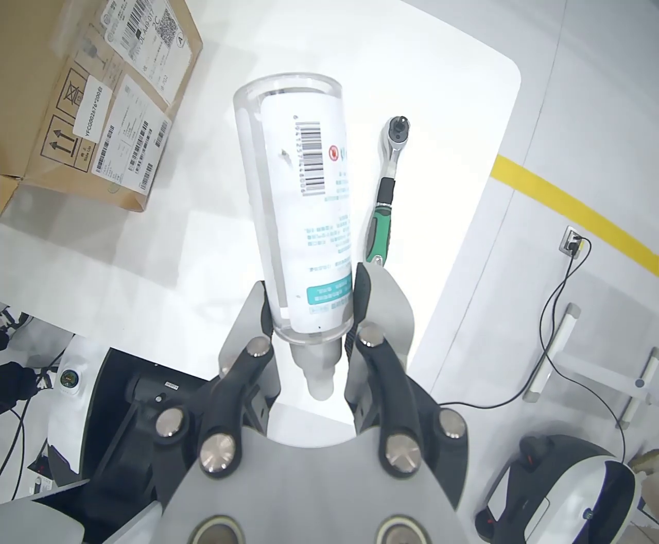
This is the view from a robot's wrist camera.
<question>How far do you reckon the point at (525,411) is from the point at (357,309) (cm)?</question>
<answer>~143.9 cm</answer>
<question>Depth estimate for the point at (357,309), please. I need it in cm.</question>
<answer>~11.1 cm</answer>
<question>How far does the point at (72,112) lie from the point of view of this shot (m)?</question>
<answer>~0.180 m</answer>
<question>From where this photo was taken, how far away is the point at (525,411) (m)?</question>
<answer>~1.059 m</answer>
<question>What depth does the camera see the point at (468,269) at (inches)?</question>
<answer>~38.5 in</answer>
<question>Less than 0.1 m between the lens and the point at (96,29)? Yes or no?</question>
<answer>no</answer>
